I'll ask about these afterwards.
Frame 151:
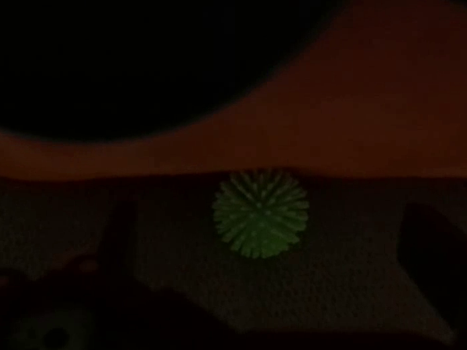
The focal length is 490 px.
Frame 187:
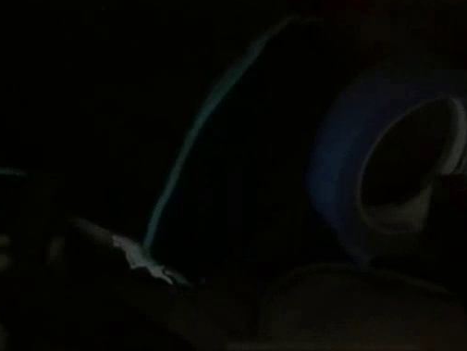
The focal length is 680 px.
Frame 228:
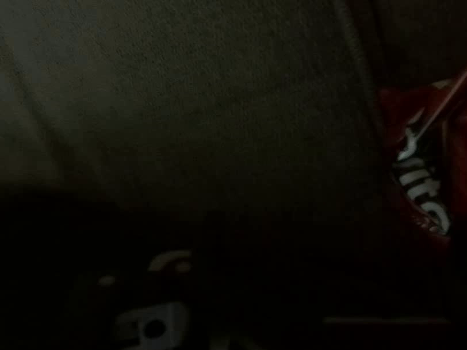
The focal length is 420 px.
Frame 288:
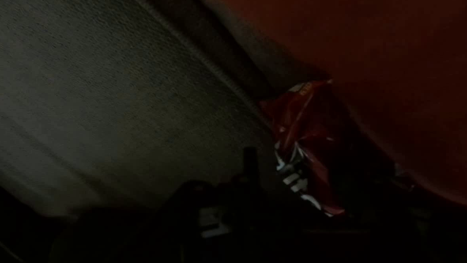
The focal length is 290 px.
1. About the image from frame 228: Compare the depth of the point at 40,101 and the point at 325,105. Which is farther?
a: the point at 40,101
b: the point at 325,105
a
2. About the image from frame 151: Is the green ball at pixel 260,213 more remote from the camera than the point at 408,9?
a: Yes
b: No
a
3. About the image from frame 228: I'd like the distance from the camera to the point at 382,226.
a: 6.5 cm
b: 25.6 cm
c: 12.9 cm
b
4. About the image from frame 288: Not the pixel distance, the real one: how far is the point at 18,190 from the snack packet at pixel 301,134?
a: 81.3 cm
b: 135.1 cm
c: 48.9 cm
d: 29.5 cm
c
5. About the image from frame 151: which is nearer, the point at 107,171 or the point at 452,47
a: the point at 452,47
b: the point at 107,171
a
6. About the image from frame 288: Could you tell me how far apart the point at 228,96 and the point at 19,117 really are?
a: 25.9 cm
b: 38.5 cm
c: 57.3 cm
a
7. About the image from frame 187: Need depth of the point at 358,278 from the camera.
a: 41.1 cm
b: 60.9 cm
a
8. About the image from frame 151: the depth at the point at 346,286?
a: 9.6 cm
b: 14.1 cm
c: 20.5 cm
c
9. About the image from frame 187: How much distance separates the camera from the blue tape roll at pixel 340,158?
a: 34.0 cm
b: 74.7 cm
a
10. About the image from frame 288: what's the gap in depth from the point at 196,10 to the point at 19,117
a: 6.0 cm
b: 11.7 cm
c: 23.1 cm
b
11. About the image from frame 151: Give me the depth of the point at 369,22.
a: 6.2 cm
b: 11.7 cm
b
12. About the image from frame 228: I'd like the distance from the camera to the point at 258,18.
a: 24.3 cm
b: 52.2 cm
a
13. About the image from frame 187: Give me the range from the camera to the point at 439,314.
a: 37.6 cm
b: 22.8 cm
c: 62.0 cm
a
